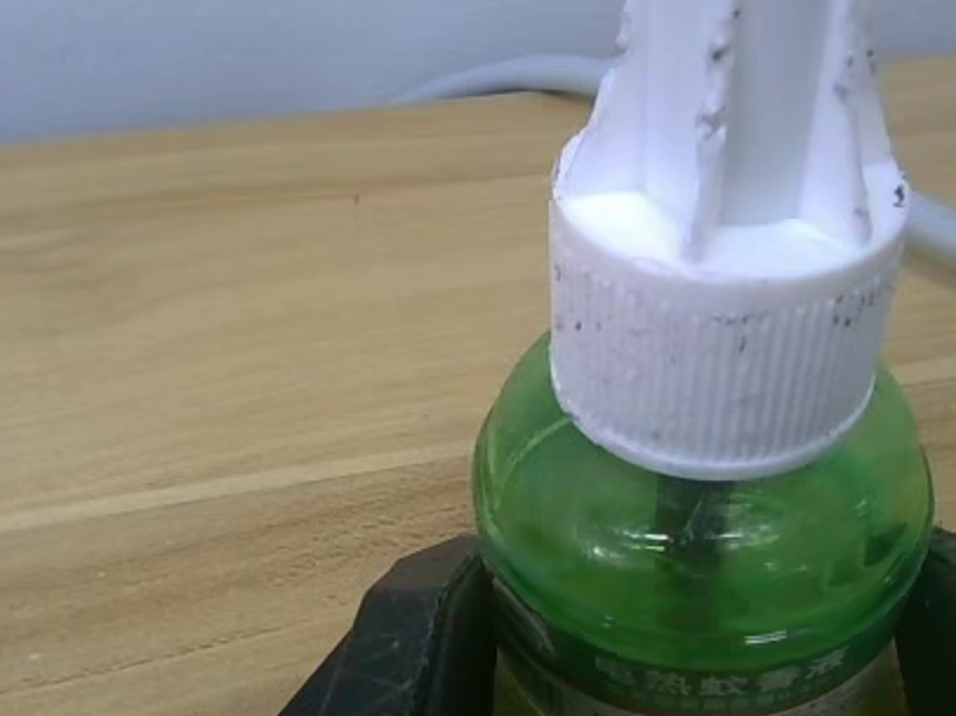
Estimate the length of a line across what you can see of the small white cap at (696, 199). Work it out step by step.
Real size ~ 2.3 cm
Edges: (552, 199), (907, 199)
Size in pixels = 907 - 552 = 355 px
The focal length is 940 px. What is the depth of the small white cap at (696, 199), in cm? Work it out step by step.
Distance = focal length * real size / size in pixels = 940 * 2.3 / 355 = 6.1 cm
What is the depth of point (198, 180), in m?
0.174
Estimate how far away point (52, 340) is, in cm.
14.2
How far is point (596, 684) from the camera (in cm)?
7.8
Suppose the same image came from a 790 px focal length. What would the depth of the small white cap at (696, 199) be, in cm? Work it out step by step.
Distance = focal length * real size / size in pixels = 790 * 2.3 / 355 = 5.1 cm
